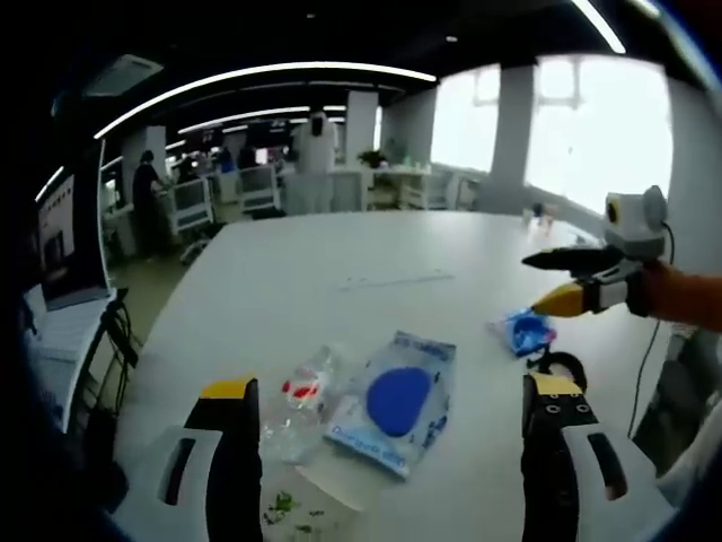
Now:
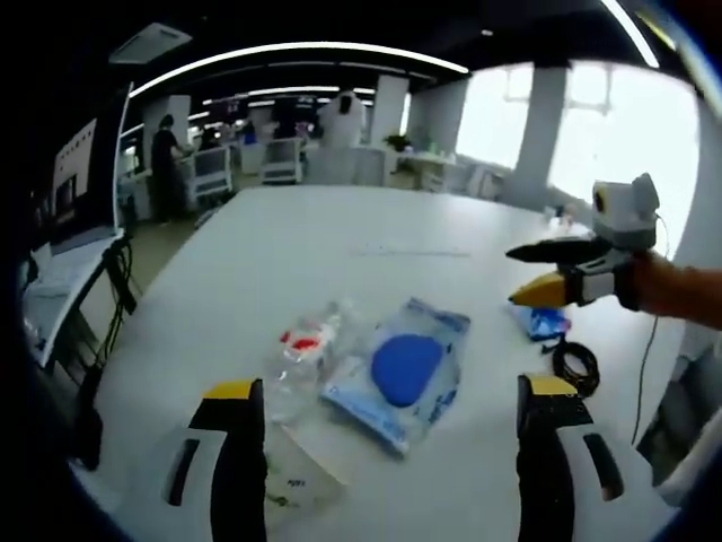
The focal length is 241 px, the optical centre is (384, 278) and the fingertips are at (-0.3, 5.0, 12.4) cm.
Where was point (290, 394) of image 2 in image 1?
[297, 438]
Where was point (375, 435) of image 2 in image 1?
[378, 465]
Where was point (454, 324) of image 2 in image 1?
[439, 353]
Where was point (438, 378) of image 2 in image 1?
[429, 406]
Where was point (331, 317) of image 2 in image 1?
[324, 362]
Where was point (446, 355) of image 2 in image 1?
[434, 383]
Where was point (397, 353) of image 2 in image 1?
[389, 388]
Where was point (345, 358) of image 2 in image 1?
[342, 398]
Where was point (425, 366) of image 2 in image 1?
[416, 396]
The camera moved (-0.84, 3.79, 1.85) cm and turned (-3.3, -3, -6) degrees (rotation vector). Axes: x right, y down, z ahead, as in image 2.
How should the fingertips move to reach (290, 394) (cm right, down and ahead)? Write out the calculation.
In image 1: (297, 438)
Lens distortion: too large to triangulate
Estimated depth ≈ 20.0 cm
Right of the camera ≈ -9.1 cm
Down from the camera ≈ 11.2 cm
From the fingertips = (right, down, depth) − fingertips = (-9.1, 11.2, 20.0) − (-0.3, 5.0, 12.4) = (-8.8, 6.2, 7.6) cm
Between the fingers? no
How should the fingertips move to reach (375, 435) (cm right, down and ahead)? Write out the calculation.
In image 1: (378, 465)
Lens distortion: too large to triangulate
Estimated depth ≈ 20.5 cm
Right of the camera ≈ -0.9 cm
Down from the camera ≈ 15.8 cm
From the fingertips = (right, down, depth) − fingertips = (-0.9, 15.8, 20.5) − (-0.3, 5.0, 12.4) = (-0.6, 10.8, 8.1) cm
Between the fingers? no
